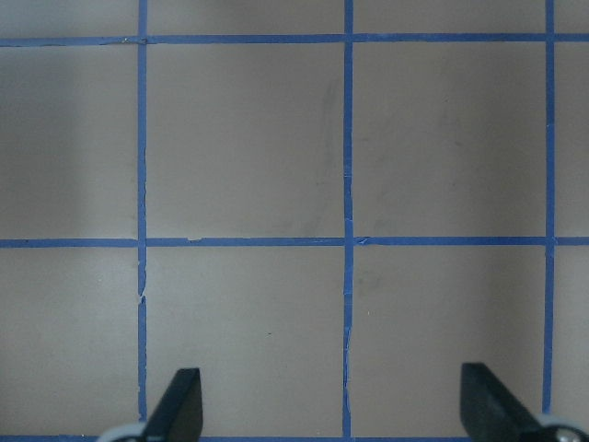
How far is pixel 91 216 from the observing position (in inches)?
19.78

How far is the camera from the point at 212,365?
506 millimetres

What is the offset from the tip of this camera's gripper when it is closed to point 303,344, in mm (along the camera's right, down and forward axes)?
(-3, 87, 344)

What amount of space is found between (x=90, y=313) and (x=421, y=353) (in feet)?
1.293

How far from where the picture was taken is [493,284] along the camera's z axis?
501 mm

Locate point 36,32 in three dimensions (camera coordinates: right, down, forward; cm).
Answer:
(-30.5, -22.3, 49.9)

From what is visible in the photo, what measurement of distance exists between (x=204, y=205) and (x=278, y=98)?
15.2 centimetres

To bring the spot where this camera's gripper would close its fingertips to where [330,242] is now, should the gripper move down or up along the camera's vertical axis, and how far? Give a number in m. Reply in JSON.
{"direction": "up", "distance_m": 0.034}

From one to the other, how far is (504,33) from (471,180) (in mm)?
174

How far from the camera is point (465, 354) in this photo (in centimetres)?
50.3

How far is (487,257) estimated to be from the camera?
501 mm

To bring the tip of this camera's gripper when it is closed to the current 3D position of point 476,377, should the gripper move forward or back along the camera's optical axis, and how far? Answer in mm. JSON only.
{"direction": "back", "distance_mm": 27}

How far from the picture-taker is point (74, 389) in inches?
19.95

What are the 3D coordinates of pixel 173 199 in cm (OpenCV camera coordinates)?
(-14.4, -2.7, 50.2)

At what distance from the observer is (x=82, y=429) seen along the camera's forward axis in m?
0.508

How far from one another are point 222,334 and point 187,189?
0.176 metres

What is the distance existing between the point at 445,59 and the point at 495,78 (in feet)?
0.204

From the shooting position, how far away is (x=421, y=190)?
50.0cm

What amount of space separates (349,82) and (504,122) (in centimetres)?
18.7

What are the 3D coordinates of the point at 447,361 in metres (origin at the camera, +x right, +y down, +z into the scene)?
(0.179, 0.164, 0.503)

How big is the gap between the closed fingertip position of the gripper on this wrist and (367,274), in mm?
349

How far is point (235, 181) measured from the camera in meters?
0.501
